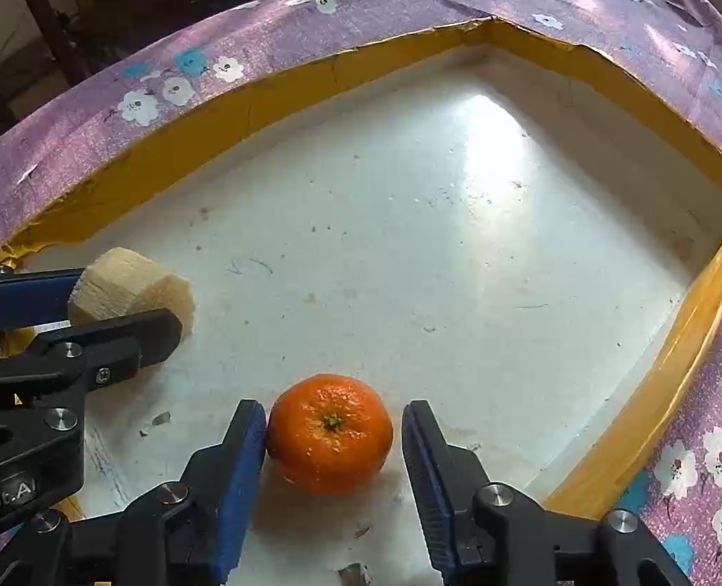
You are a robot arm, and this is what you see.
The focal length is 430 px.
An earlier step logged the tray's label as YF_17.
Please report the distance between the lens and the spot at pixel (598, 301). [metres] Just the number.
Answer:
0.160
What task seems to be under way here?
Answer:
A gripper seems to be picking up or putting down a small orange citrus fruit in a tray.
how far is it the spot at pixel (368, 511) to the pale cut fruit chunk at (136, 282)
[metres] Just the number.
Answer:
0.104
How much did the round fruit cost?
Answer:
I can't tell its price from a photo.
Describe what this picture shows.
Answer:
Black gripper fingers sit on either side of an orange citrus fruit in a white tray with a yellow-brown rim, while another gripper at the left holds a pale chunk, and a purple flowered cloth lies around the tray.
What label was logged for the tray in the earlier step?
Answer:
The tray's label was logged as YF_17.
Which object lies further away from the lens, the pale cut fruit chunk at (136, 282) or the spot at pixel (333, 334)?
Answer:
spot at pixel (333, 334)
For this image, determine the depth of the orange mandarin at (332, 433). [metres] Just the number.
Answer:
0.108
